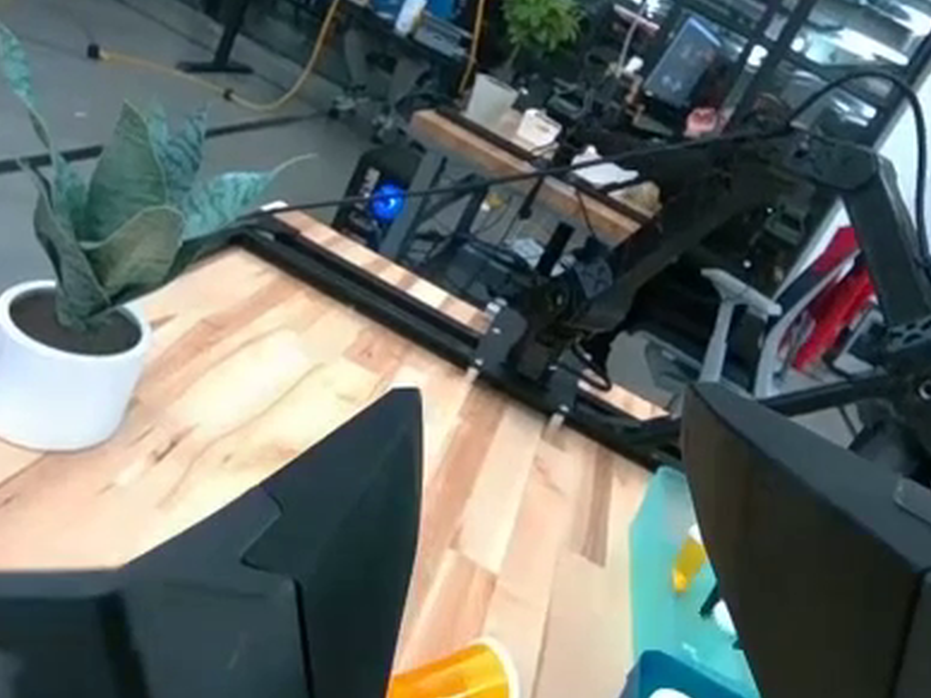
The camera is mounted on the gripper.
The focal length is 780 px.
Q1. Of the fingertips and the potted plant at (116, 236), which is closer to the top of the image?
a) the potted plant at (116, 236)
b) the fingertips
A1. a

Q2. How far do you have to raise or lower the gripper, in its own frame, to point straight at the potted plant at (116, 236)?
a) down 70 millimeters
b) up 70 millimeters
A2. a

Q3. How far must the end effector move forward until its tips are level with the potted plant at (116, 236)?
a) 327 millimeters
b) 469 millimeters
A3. a

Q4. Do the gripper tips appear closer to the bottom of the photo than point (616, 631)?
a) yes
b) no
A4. b

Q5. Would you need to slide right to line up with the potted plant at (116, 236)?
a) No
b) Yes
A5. a

